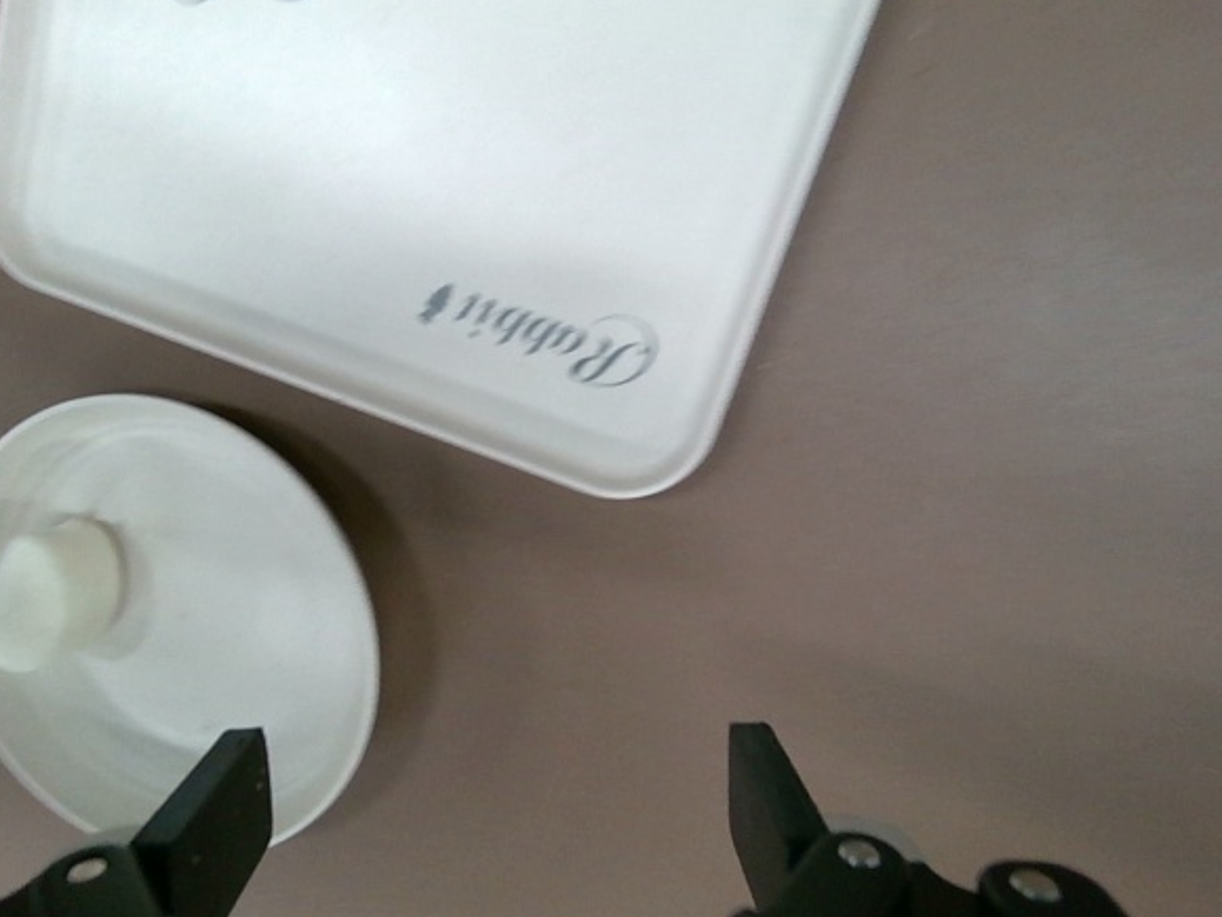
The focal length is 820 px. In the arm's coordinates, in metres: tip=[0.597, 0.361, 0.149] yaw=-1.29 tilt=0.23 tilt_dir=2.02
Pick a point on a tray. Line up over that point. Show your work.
Tray: at (443, 167)
Where the gripper would land: (609, 544)
Error right in the image ≈ -0.060 m
Error up in the image ≈ 0.139 m
Image right, in the arm's axes = (cos(yaw), sin(yaw)) = (cos(-1.29), sin(-1.29)) = (0.277, -0.961)
Image up, in the arm's axes = (-sin(yaw), cos(yaw)) = (0.961, 0.277)
Move = error right × image right + error up × image up = -0.060 × (0.277, -0.961) + 0.139 × (0.961, 0.277) = (0.117, 0.096) m
Goal = tip + move = (0.597, 0.361) + (0.117, 0.096) = (0.714, 0.457) m
Length of the move = √(0.117² + 0.096²) = 0.151 m
Lined up before the move (within 0.02 m)? 0.151 ≥ 0.02, so no
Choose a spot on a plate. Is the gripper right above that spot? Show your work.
Plate: at (232, 570)
Where the gripper would land: (609, 544)
Error right in the image ≈ -0.156 m
Error up in the image ≈ -0.017 m
Image right, in the arm's axes = (cos(yaw), sin(yaw)) = (cos(-1.29), sin(-1.29)) = (0.277, -0.961)
Image up, in the arm's axes = (-sin(yaw), cos(yaw)) = (0.961, 0.277)
Move = error right × image right + error up × image up = -0.156 × (0.277, -0.961) + (-0.017) × (0.961, 0.277) = (-0.060, 0.145) m
Goal = tip + move = (0.597, 0.361) + (-0.060, 0.145) = (0.537, 0.506) m
Length of the move = √((-0.060)² + 0.145²) = 0.157 m
Lined up (within 0.02 m)? 0.157 ≥ 0.02, so no
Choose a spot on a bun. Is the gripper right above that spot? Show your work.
Bun: at (47, 595)
Where the gripper would land: (609, 544)
Error right in the image ≈ -0.213 m
Error up in the image ≈ -0.019 m
Image right, in the arm's axes = (cos(yaw), sin(yaw)) = (cos(-1.29), sin(-1.29)) = (0.277, -0.961)
Image up, in the arm's axes = (-sin(yaw), cos(yaw)) = (0.961, 0.277)
Move = error right × image right + error up × image up = -0.213 × (0.277, -0.961) + (-0.019) × (0.961, 0.277) = (-0.077, 0.199) m
Goal = tip + move = (0.597, 0.361) + (-0.077, 0.199) = (0.520, 0.560) m
Length of the move = √((-0.077)² + 0.199²) = 0.213 m
Lined up (within 0.02 m)? 0.213 ≥ 0.02, so no
